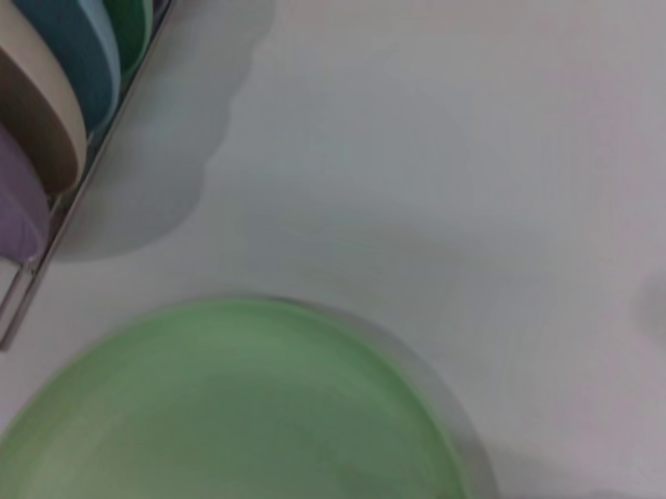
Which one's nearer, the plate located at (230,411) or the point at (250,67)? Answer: the plate located at (230,411)
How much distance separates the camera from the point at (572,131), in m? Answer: 0.289 m
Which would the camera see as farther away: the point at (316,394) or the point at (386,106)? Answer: the point at (386,106)
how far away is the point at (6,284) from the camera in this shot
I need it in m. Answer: 0.308 m
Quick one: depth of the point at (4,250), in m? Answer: 0.280 m
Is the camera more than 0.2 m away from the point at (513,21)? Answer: yes
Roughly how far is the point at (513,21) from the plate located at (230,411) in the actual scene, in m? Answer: 0.230 m
